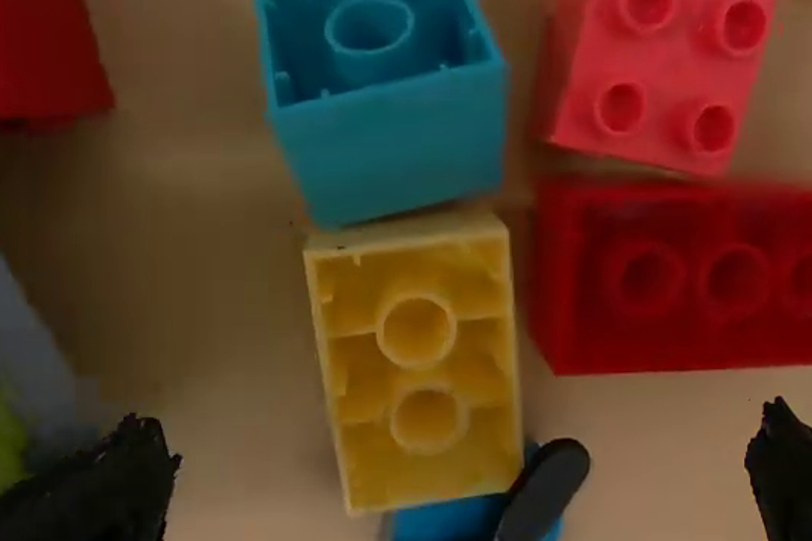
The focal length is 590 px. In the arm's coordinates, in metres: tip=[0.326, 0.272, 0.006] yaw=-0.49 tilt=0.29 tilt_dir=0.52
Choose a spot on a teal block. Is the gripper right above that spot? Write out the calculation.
Teal block: pixel (383, 127)
Going straight down, the gripper lands at: (443, 419)
Error right in the image ≈ -0.009 m
Error up in the image ≈ 0.052 m
Image right, in the arm's axes = (cos(yaw), sin(yaw)) = (cos(-0.49), sin(-0.49)) = (0.882, -0.471)
Image up, in the arm's axes = (-sin(yaw), cos(yaw)) = (0.471, 0.882)
Move = error right × image right + error up × image up = -0.009 × (0.882, -0.471) + 0.052 × (0.471, 0.882) = (0.017, 0.050) m
Goal = tip + move = (0.326, 0.272) + (0.017, 0.050) = (0.343, 0.322) m
Length of the move = √(0.017² + 0.050²) = 0.053 m
Lined up (within 0.02 m)? 0.053 ≥ 0.02, so no
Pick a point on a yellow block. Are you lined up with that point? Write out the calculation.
Yellow block: pixel (415, 359)
Going straight down, the gripper lands at: (443, 419)
Error right in the image ≈ -0.004 m
Error up in the image ≈ 0.012 m
Image right, in the arm's axes = (cos(yaw), sin(yaw)) = (cos(-0.49), sin(-0.49)) = (0.882, -0.471)
Image up, in the arm's axes = (-sin(yaw), cos(yaw)) = (0.471, 0.882)
Move = error right × image right + error up × image up = -0.004 × (0.882, -0.471) + 0.012 × (0.471, 0.882) = (0.002, 0.012) m
Goal = tip + move = (0.326, 0.272) + (0.002, 0.012) = (0.328, 0.284) m
Length of the move = √(0.002² + 0.012²) = 0.012 m
Lined up (within 0.02 m)? 0.012 < 0.02, so yes
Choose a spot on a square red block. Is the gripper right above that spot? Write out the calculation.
Square red block: pixel (659, 61)
Going straight down, the gripper lands at: (443, 419)
Error right in the image ≈ 0.036 m
Error up in the image ≈ 0.061 m
Image right, in the arm's axes = (cos(yaw), sin(yaw)) = (cos(-0.49), sin(-0.49)) = (0.882, -0.471)
Image up, in the arm's axes = (-sin(yaw), cos(yaw)) = (0.471, 0.882)
Move = error right × image right + error up × image up = 0.036 × (0.882, -0.471) + 0.061 × (0.471, 0.882) = (0.060, 0.037) m
Goal = tip + move = (0.326, 0.272) + (0.060, 0.037) = (0.386, 0.309) m
Length of the move = √(0.060² + 0.037²) = 0.070 m
Lined up (within 0.02 m)? 0.070 ≥ 0.02, so no
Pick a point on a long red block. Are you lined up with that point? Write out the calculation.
Long red block: pixel (725, 279)
Going straight down, the gripper lands at: (443, 419)
Error right in the image ≈ 0.054 m
Error up in the image ≈ 0.023 m
Image right, in the arm's axes = (cos(yaw), sin(yaw)) = (cos(-0.49), sin(-0.49)) = (0.882, -0.471)
Image up, in the arm's axes = (-sin(yaw), cos(yaw)) = (0.471, 0.882)
Move = error right × image right + error up × image up = 0.054 × (0.882, -0.471) + 0.023 × (0.471, 0.882) = (0.058, -0.005) m
Goal = tip + move = (0.326, 0.272) + (0.058, -0.005) = (0.384, 0.267) m
Length of the move = √(0.058² + (-0.005)²) = 0.058 m
Lined up (within 0.02 m)? 0.058 ≥ 0.02, so no
